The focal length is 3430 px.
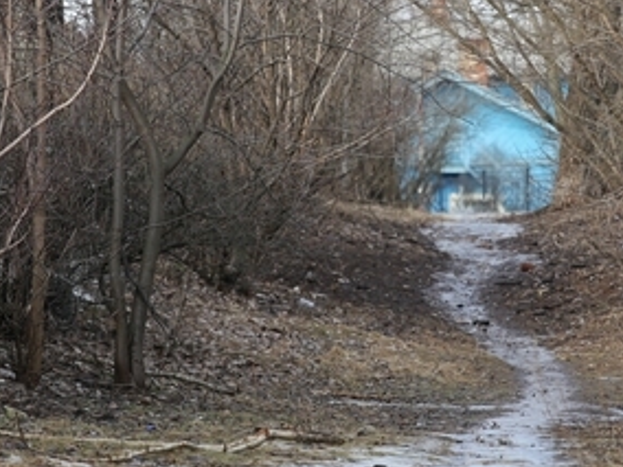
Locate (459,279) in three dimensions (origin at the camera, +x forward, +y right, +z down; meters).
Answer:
(47.81, 2.07, 0.64)

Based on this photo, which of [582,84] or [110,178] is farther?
[582,84]

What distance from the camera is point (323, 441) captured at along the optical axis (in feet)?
66.8

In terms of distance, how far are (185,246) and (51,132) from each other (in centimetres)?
800

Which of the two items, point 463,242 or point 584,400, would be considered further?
point 463,242

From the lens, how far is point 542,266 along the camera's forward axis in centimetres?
4842

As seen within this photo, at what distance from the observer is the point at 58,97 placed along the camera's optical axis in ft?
76.7

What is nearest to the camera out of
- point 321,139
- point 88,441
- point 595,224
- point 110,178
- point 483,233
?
point 88,441

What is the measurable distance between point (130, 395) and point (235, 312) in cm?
1083

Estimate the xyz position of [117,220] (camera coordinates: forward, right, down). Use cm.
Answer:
(2417, -136, -9)

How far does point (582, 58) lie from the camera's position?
3911 centimetres

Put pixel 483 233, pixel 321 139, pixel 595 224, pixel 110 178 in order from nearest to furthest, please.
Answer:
pixel 110 178 < pixel 321 139 < pixel 595 224 < pixel 483 233

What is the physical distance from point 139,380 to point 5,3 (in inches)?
167

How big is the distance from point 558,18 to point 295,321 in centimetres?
502

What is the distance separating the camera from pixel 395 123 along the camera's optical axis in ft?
158

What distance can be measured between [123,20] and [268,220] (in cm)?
1474

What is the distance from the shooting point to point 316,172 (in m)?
37.8

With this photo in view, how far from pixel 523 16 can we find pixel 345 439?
2176 cm

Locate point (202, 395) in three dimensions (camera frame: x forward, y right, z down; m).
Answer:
(25.68, -0.81, 1.21)

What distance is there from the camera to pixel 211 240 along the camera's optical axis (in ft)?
105

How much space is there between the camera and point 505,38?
41.9 metres

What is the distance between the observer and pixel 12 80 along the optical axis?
65.7 feet

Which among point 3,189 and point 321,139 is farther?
point 321,139
